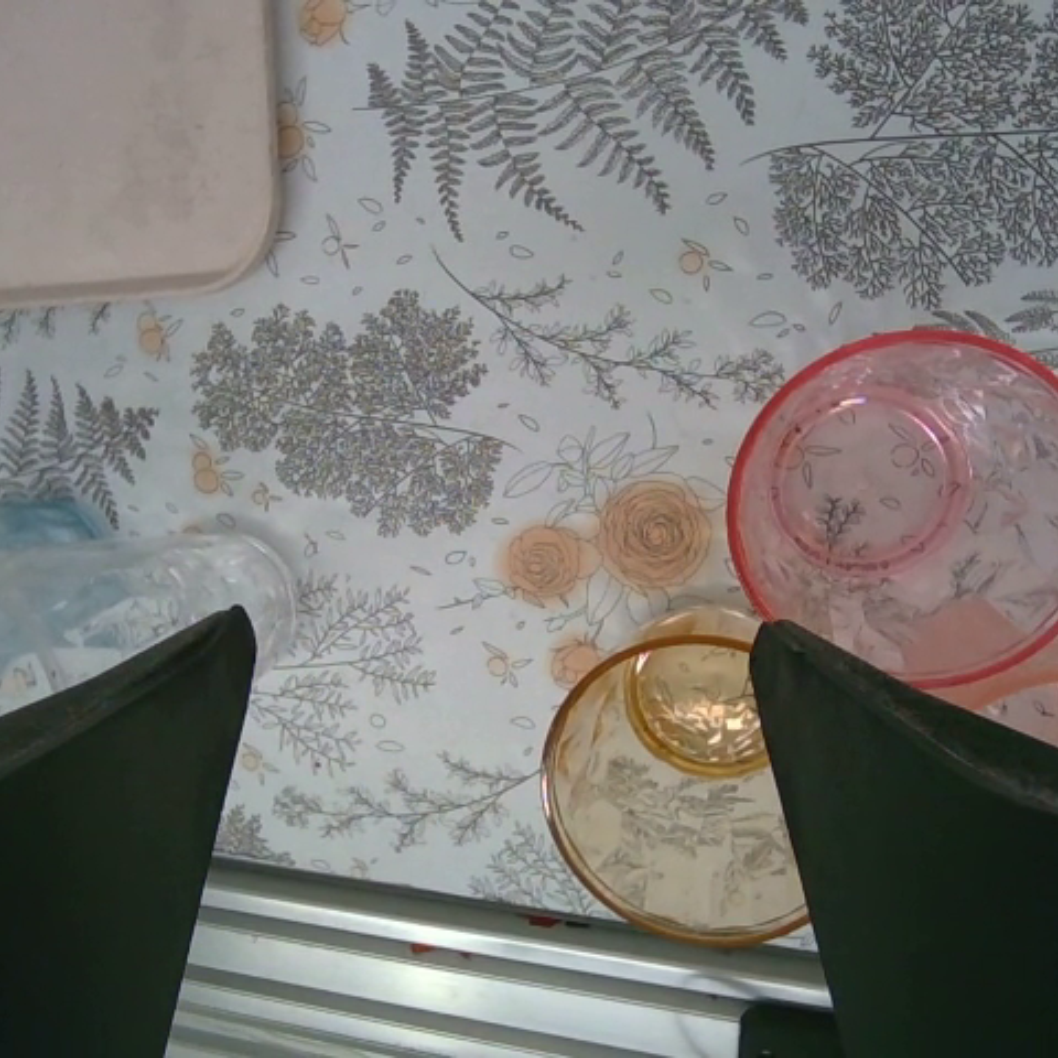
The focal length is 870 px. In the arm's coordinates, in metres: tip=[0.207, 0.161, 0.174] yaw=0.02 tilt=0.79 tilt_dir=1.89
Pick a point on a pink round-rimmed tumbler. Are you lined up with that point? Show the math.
Pink round-rimmed tumbler: at (926, 474)
Going straight down, the gripper lands at: (640, 526)
Offset right in the image ≈ 0.091 m
Offset up in the image ≈ 0.020 m
Image right, in the arm's axes = (cos(yaw), sin(yaw)) = (cos(0.02), sin(0.02)) = (1.000, 0.020)
Image up, in the arm's axes = (-sin(yaw), cos(yaw)) = (-0.020, 1.000)
Move = offset right · image right + offset up · image up = 0.091 · (1.000, 0.020) + 0.020 · (-0.020, 1.000) = (0.091, 0.022) m
Target = tip + move = (0.207, 0.161) + (0.091, 0.022) = (0.298, 0.183) m
Distance to move = √(0.091² + 0.022²) = 0.094 m
Lined up (within 0.02 m)? 0.094 ≥ 0.02, so no
